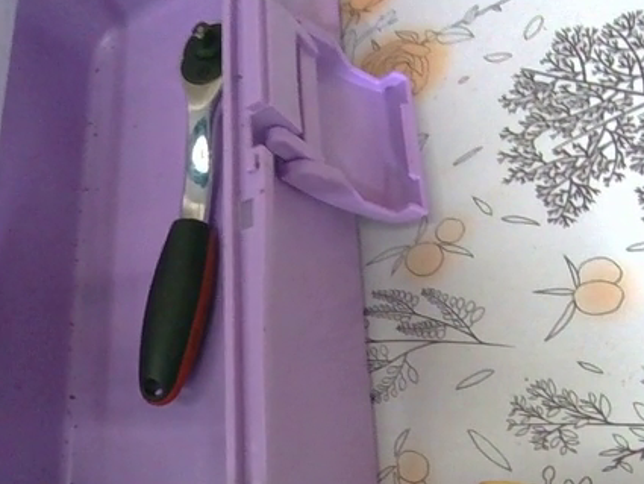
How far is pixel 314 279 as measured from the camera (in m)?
0.151

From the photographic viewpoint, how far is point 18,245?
0.780ft

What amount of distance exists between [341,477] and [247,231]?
0.220 feet

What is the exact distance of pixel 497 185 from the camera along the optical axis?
6.96 inches

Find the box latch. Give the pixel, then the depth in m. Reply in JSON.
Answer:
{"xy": [338, 146], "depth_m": 0.170}

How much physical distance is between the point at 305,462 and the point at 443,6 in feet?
0.503

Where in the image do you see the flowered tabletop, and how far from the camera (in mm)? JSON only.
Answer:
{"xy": [561, 305], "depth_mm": 158}

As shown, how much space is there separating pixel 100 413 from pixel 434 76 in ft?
0.581

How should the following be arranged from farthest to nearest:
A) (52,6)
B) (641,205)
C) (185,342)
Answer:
(52,6) > (185,342) > (641,205)

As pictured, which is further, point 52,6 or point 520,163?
point 52,6

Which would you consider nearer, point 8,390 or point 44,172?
point 8,390

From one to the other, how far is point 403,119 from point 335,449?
3.96 inches

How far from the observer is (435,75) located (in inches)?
7.83

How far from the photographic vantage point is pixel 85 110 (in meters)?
0.288

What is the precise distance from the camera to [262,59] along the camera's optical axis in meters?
0.137

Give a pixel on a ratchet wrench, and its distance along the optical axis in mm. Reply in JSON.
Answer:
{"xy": [179, 284], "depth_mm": 206}

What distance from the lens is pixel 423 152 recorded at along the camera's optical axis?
192 millimetres

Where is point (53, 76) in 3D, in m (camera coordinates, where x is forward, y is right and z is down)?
(0.273, -0.126, -0.078)

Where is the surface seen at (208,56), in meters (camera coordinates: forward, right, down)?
(0.232, -0.044, -0.071)

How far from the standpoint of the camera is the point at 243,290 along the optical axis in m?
0.121
